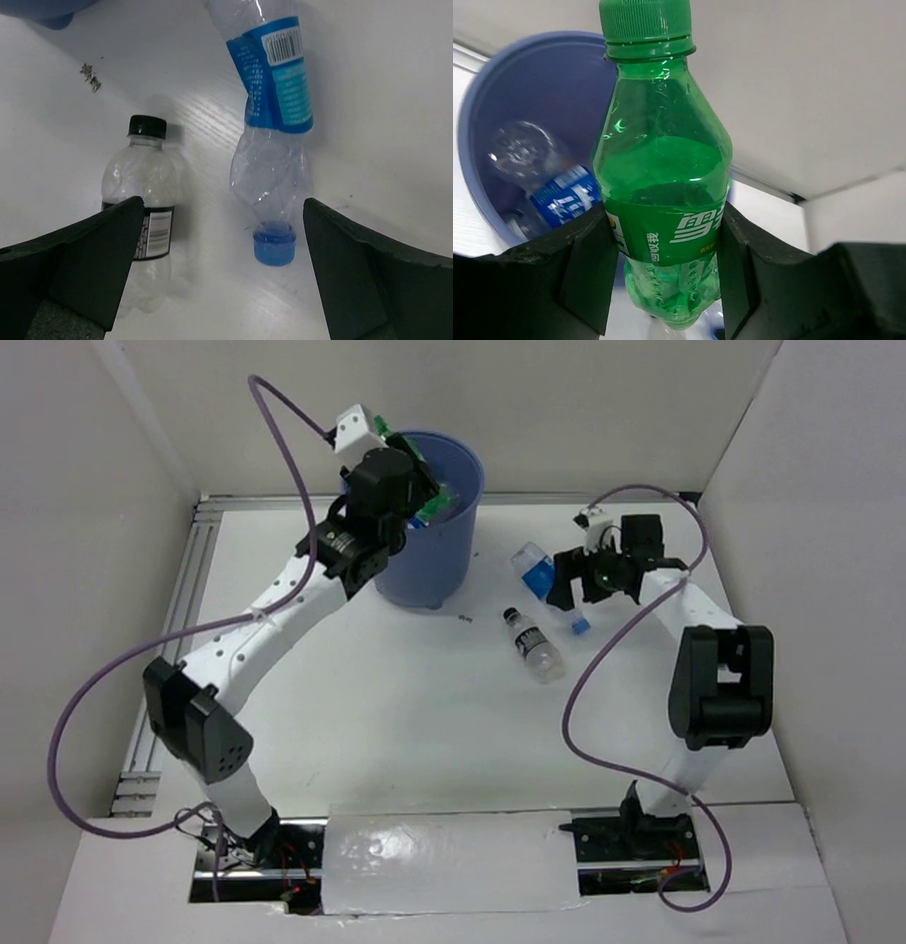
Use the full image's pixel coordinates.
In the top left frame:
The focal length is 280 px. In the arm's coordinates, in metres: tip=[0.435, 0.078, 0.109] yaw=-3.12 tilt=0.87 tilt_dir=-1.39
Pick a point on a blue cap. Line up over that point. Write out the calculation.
Blue cap: pixel (274, 246)
Spot straight below the gripper: (242, 191)
Offset right in the image ~ 0.025 m
Offset up in the image ~ -0.041 m
Image right, in the arm's axes = (cos(yaw), sin(yaw)) = (cos(-3.12), sin(-3.12)) = (-1.000, -0.022)
Image up, in the arm's axes = (-sin(yaw), cos(yaw)) = (0.022, -1.000)
Move = offset right * image right + offset up * image up = 0.025 * (-1.000, -0.022) + (-0.041) * (0.022, -1.000) = (-0.026, 0.040) m
New position = tip + move = (0.435, 0.078) + (-0.026, 0.040) = (0.409, 0.118) m
Length of the move = sqrt((-0.026)**2 + 0.040**2) = 0.048 m
Lined up to begin with (within 0.02 m)? 0.048 >= 0.02, so no
